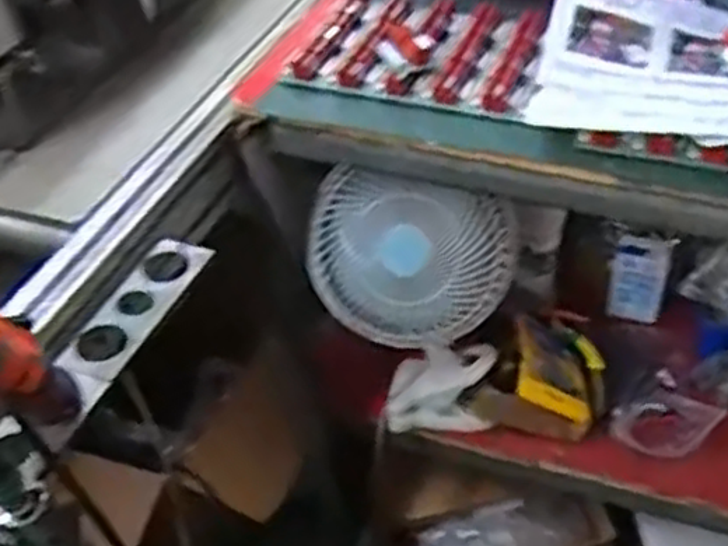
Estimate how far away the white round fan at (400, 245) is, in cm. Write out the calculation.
Edges: (306, 255), (519, 257)
True span: about 22.6 cm
Apparent span = sqrt((519 - 306)^2 + (257 - 255)^2) = 213 px
Focal length: about 900 px
Distance = focal length * true span / apparent span = 900 * 22.6 / 213 = 95.5 cm
